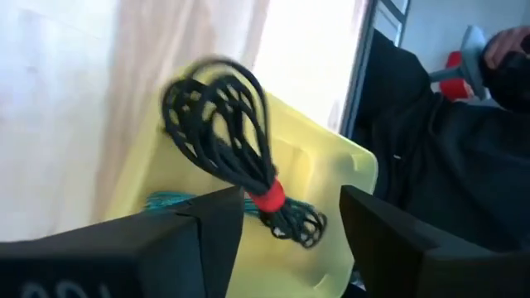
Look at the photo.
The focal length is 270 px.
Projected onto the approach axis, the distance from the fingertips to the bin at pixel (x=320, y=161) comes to 15 cm.
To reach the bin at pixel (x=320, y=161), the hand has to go right.
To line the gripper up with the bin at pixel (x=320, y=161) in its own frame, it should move 4 cm right and 4 cm down.
